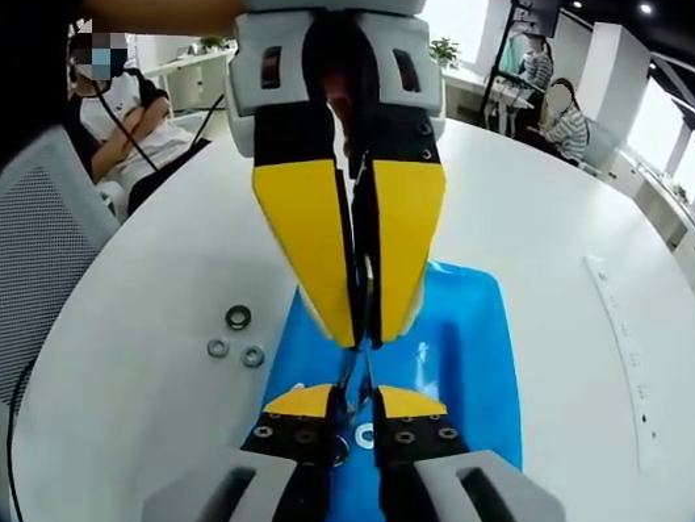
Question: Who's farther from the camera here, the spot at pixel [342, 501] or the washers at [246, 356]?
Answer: My answer is the washers at [246, 356].

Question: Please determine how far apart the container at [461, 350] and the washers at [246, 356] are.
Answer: About 146 mm.

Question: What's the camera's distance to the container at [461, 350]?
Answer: Somewhere near 175 mm.

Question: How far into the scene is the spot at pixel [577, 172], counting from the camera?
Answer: Estimated at 541 mm.

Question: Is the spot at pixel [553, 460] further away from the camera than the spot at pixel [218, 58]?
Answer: No.

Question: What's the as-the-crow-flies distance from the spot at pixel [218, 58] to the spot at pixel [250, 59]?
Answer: Somewhere around 3433 mm.

